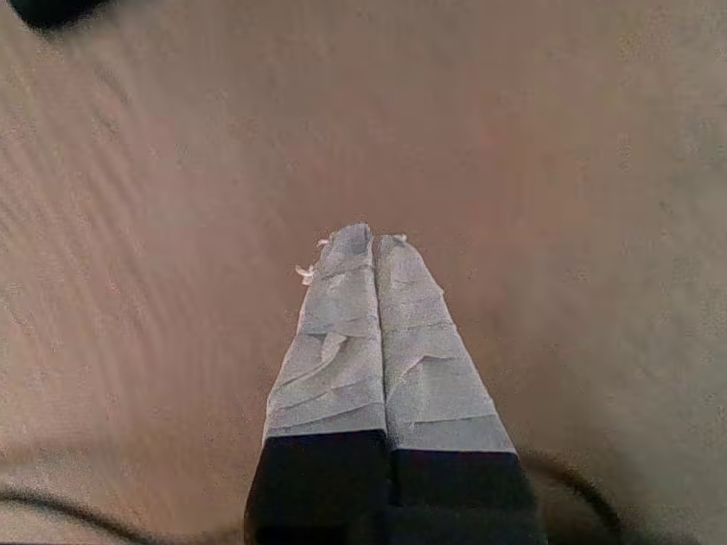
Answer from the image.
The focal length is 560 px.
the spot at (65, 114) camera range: 0.213 metres
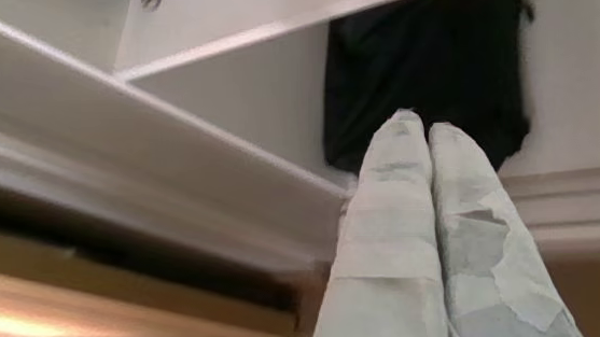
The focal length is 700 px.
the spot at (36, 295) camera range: 0.988 metres
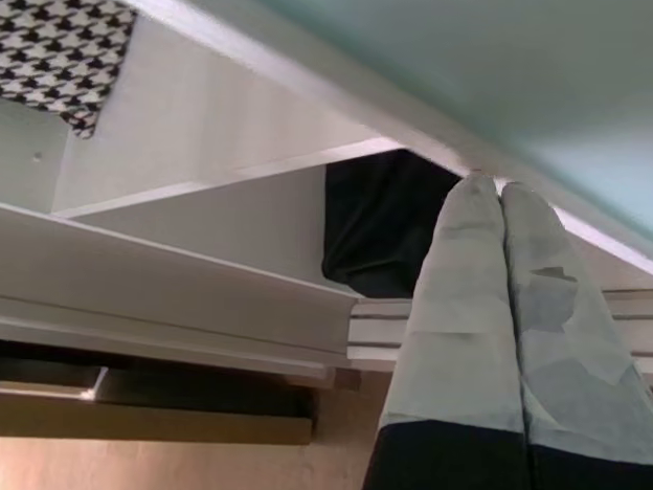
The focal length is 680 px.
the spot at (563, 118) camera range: 0.127 metres
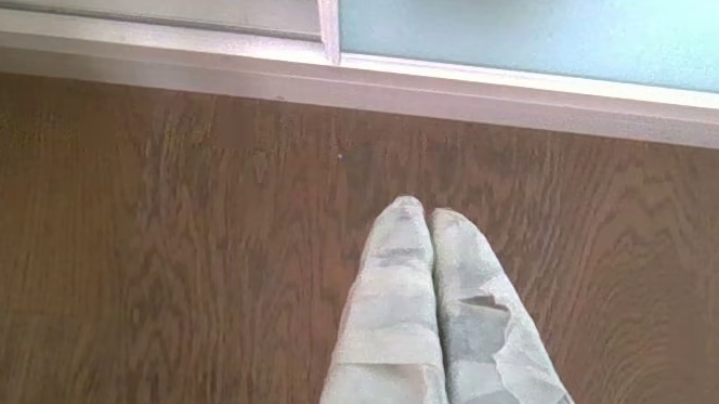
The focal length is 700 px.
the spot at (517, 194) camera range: 0.685 metres
